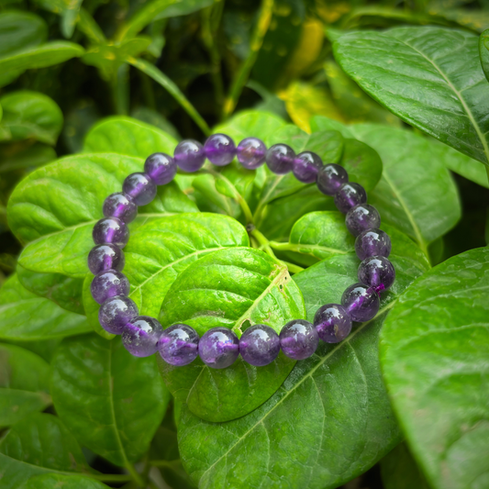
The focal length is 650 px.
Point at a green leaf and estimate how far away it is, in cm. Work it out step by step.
Pixel: (236, 310)
Edge pixels: (212, 420), (245, 248)
Span in pixels = √((245 - 212)² + (420 - 248)²) = 175 px
Physical span ≈ 3.5 cm
Distance from the camera = focal length × physical span / span in pixels = 650 × 3.5 / 175 = 13.0 cm
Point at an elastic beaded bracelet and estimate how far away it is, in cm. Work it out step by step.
Pixel: (256, 335)
Edge pixels: (91, 269), (388, 250)
Span in pixels = √((388 - 91)² + (269 - 250)²) = 298 px
Physical span ≈ 6.4 cm
Distance from the camera = focal length × physical span / span in pixels = 650 × 6.4 / 298 = 14.0 cm
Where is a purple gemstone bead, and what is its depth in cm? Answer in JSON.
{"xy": [260, 345], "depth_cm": 12.8}
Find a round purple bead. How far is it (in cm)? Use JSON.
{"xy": [218, 348], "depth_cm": 12.7}
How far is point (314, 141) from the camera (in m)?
0.17
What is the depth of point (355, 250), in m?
0.15
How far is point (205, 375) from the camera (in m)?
0.13
